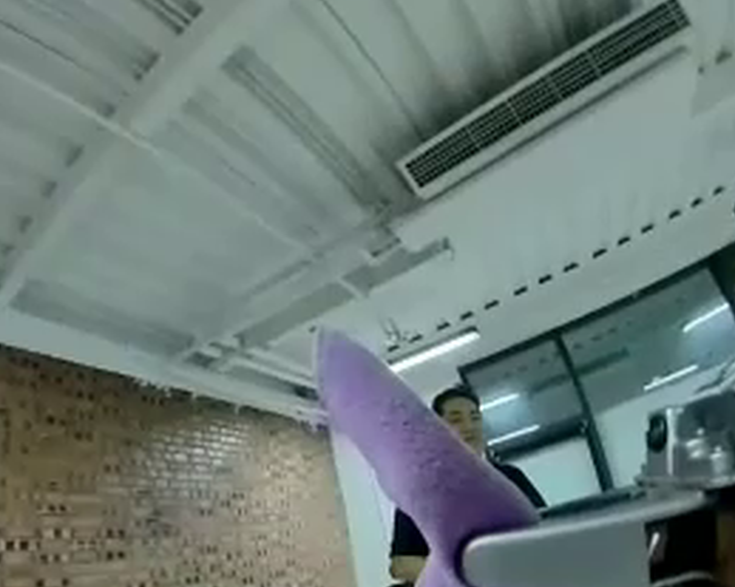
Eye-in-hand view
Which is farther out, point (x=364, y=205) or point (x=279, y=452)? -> Point (x=279, y=452).
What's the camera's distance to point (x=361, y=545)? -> 4.59 metres.
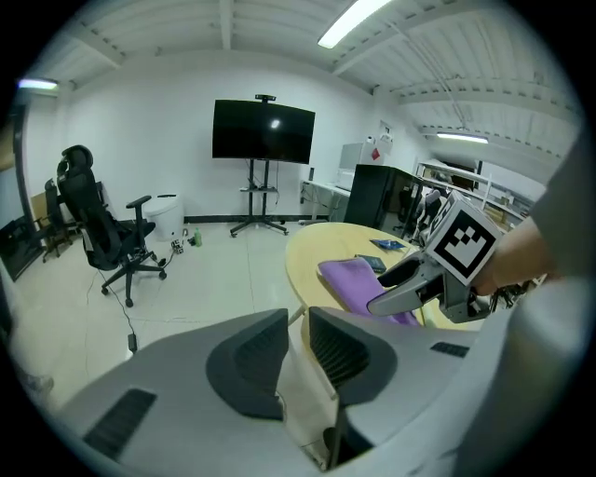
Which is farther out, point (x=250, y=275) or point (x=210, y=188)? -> Point (x=210, y=188).
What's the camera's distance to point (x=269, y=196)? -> 3.23 metres.
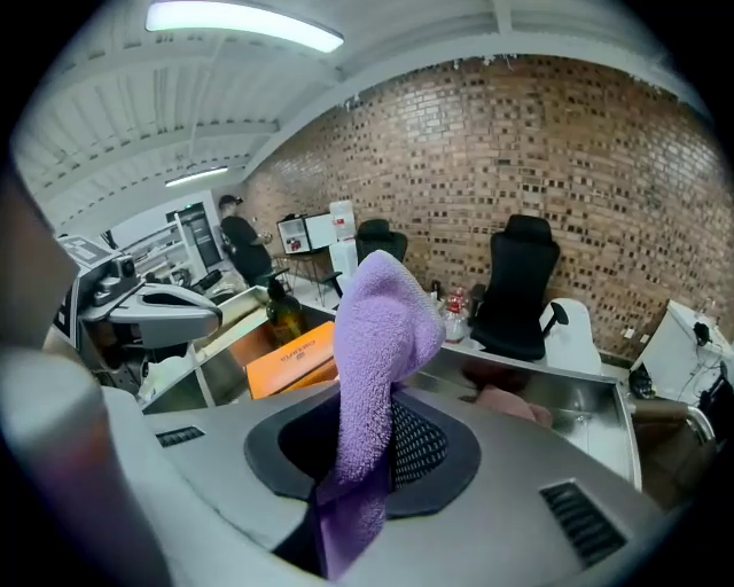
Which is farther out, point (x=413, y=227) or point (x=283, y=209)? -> Point (x=283, y=209).
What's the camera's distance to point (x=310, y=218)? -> 2.67 metres.
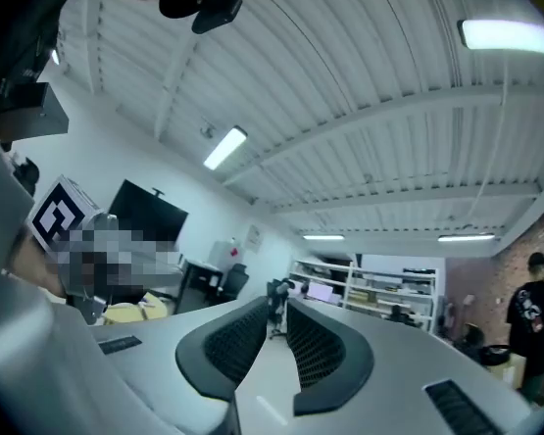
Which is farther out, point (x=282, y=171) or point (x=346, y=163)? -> Point (x=282, y=171).
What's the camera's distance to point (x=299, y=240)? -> 8.02 metres.
